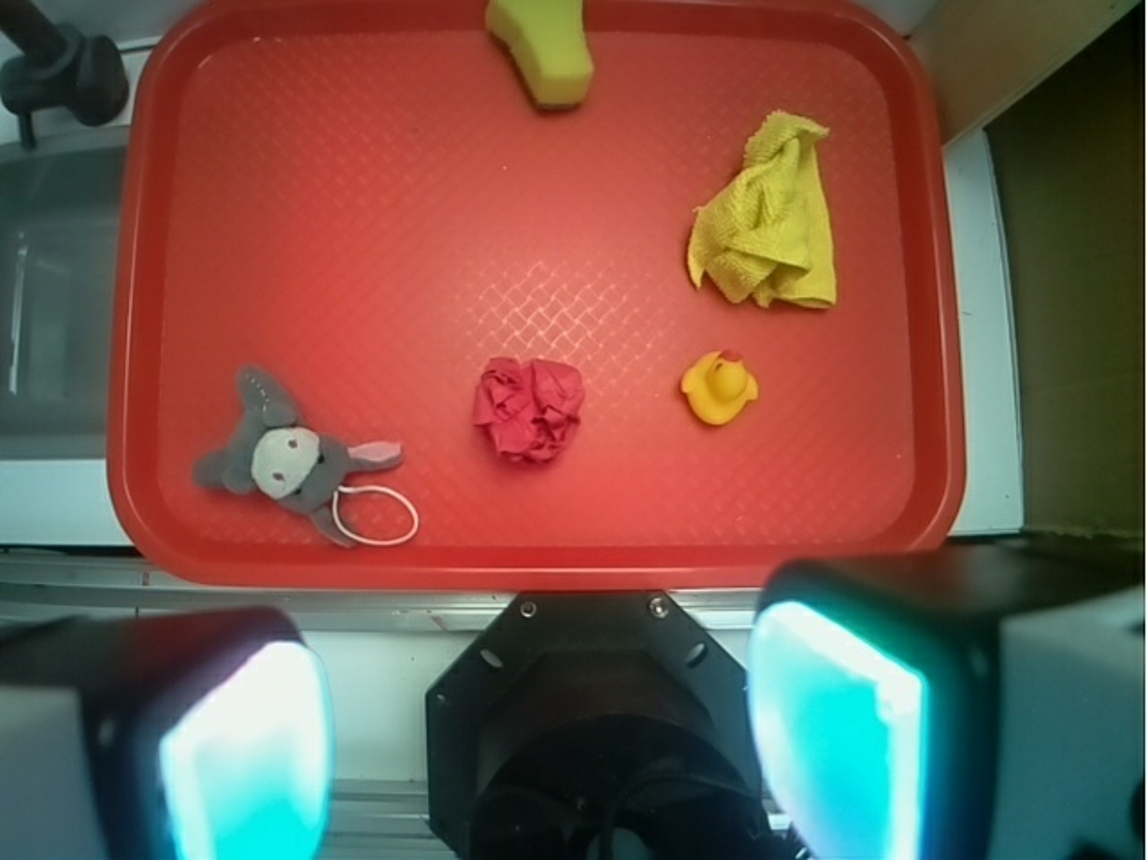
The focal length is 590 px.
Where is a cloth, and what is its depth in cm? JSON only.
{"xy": [766, 219], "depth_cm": 25.5}
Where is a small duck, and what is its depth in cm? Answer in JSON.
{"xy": [717, 387], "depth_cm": 27.2}
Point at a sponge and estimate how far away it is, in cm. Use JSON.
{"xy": [543, 43], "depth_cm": 27.6}
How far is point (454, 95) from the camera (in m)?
0.295
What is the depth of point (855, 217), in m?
0.294
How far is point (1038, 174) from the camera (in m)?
0.277
